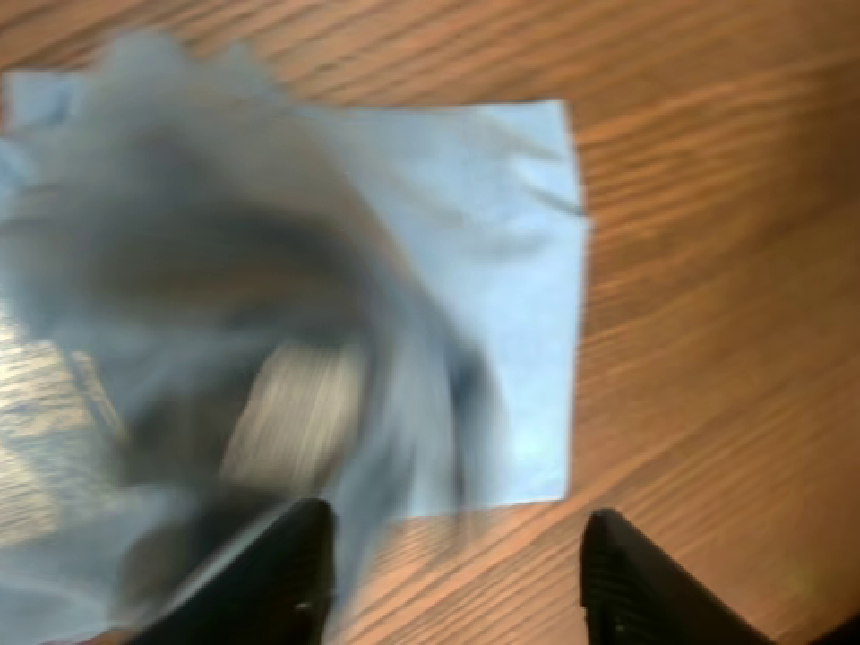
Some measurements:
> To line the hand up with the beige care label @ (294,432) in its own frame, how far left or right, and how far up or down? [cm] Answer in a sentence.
It's 6.7 centimetres to the left and 7.2 centimetres down in the gripper's frame.
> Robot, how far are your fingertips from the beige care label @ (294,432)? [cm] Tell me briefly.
I estimate 15.6 centimetres.
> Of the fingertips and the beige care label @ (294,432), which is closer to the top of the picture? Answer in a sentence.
The beige care label @ (294,432) is closer to the top edge than the fingertips.
